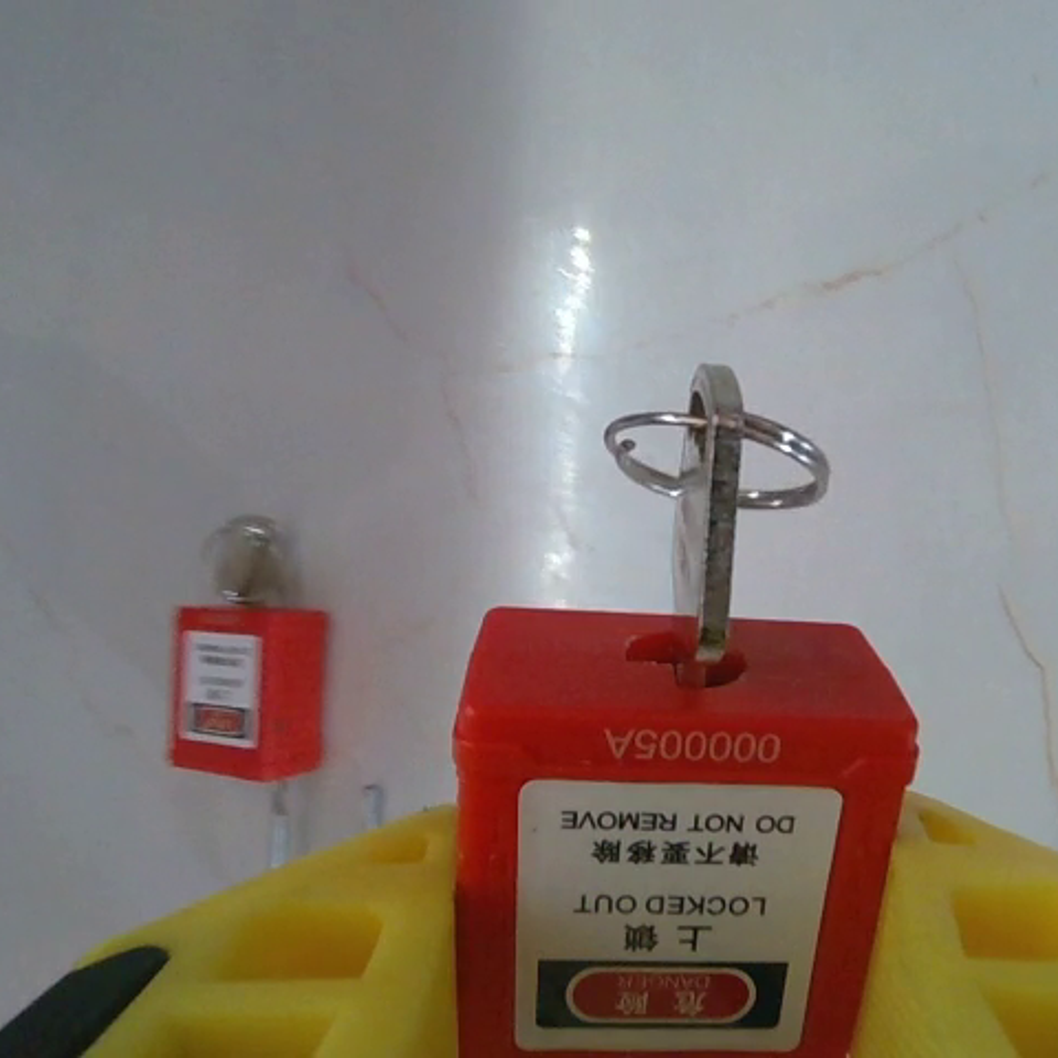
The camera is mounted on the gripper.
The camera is 194 millimetres above the table.
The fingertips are 105 millimetres off the table.
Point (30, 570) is 0 millimetres above the table.
